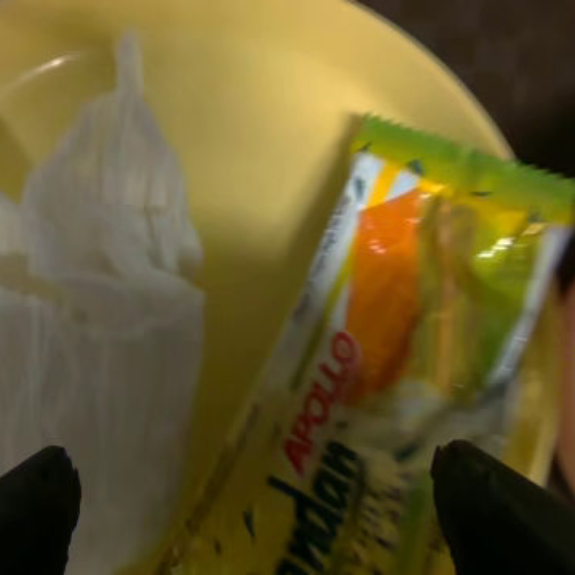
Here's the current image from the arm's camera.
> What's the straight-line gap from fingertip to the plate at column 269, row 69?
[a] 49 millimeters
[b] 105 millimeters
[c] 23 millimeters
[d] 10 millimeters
[b]
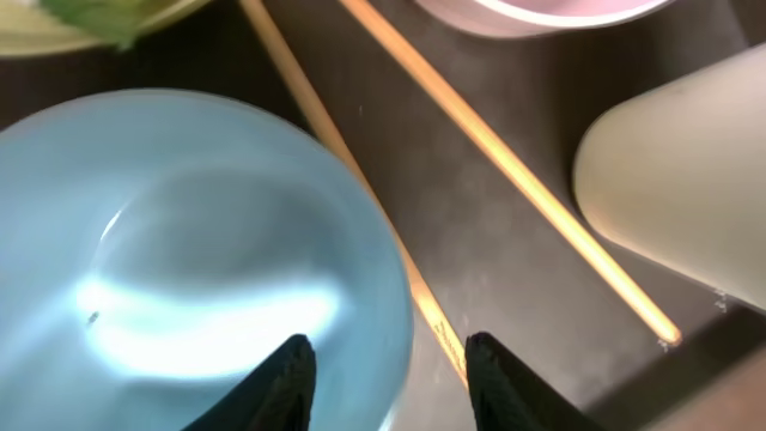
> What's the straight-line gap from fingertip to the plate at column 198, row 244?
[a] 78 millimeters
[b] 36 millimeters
[a]
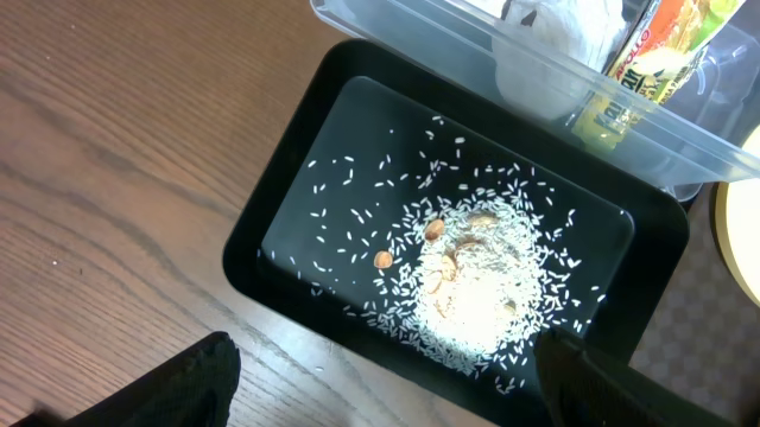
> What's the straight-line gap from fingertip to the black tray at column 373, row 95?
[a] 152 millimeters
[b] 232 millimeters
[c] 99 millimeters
[b]
